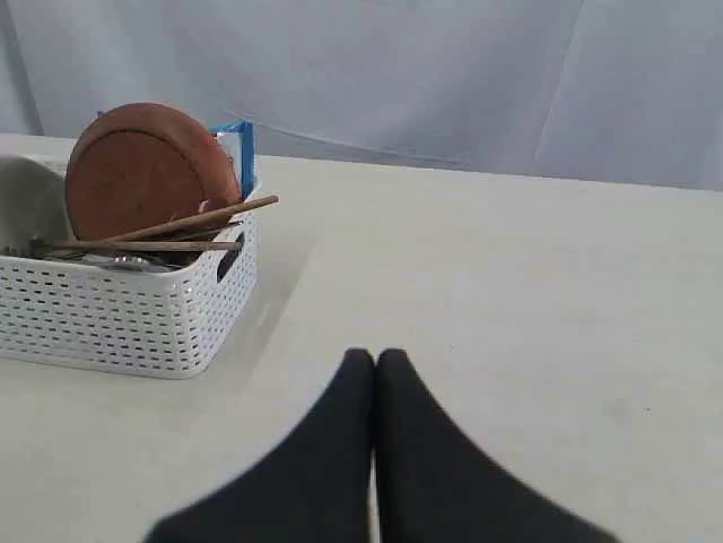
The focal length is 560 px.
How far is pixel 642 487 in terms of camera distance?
318 mm

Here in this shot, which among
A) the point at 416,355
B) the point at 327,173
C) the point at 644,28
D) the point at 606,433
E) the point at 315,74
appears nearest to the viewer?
the point at 606,433

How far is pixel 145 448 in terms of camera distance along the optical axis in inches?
13.04

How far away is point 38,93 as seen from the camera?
1.147m

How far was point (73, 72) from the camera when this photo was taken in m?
1.107

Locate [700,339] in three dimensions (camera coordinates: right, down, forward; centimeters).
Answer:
(25.8, 6.9, 42.6)

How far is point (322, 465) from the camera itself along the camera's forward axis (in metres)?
0.072

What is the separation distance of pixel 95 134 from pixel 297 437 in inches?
15.63

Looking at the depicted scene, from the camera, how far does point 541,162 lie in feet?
3.343

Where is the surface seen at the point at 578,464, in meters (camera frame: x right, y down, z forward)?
(0.128, 0.126, 0.329)

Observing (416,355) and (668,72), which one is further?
(668,72)

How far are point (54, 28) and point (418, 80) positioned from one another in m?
0.695

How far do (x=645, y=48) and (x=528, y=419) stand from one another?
0.749 meters

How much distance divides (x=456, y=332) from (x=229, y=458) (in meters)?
0.190

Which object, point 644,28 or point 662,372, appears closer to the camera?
point 662,372

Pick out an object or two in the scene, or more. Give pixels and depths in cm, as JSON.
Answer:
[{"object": "blue bag", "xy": [237, 147], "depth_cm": 40.6}, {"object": "basket", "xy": [123, 316], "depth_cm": 35.7}]

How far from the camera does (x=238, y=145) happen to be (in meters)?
0.405

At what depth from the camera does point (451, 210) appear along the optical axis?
23.52 inches
